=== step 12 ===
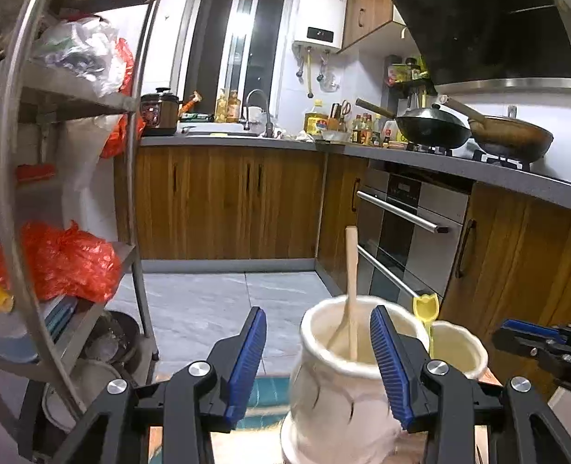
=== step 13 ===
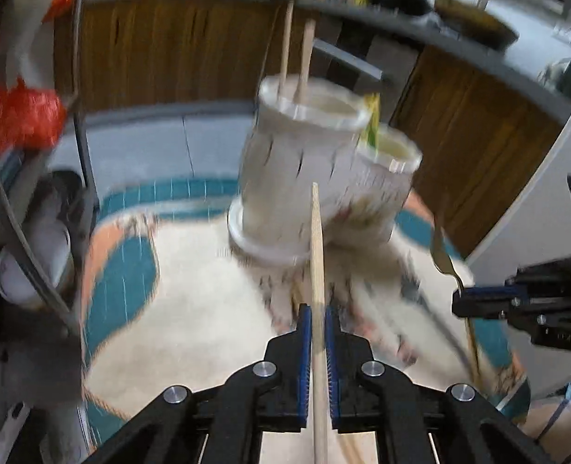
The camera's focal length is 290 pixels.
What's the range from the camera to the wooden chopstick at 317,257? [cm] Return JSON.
{"answer_cm": 14.2}
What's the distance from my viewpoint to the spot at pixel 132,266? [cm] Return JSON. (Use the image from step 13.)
{"answer_cm": 23.2}
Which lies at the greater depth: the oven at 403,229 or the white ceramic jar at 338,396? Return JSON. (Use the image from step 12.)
{"answer": "oven"}
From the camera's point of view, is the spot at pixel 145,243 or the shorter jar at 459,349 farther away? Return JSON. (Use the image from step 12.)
{"answer": "spot at pixel 145,243"}
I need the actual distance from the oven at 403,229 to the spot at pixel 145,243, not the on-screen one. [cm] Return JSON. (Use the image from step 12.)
{"answer_cm": 135.8}
